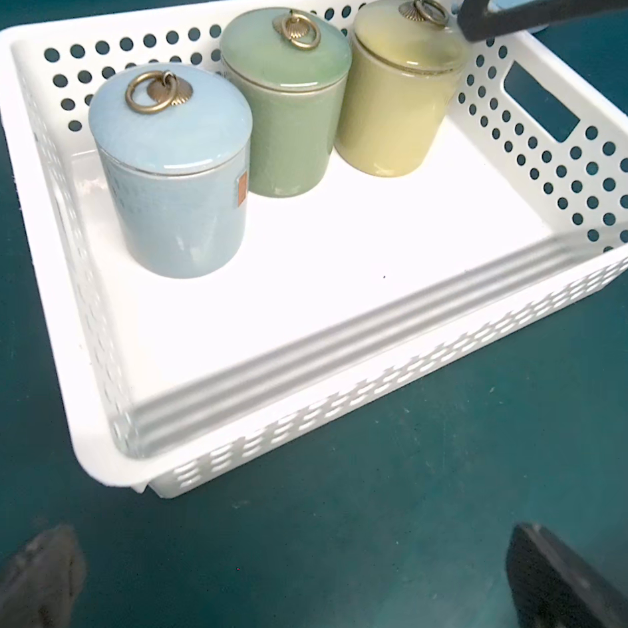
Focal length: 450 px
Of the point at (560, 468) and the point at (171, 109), the point at (171, 109) is higher.
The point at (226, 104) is 3.6 in above the table.
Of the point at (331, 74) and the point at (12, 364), the point at (331, 74) is higher.
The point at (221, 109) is 3.6 in above the table.
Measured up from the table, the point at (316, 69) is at 3.5 in.
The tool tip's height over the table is 4.9 in.
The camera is 9.1 in above the table.
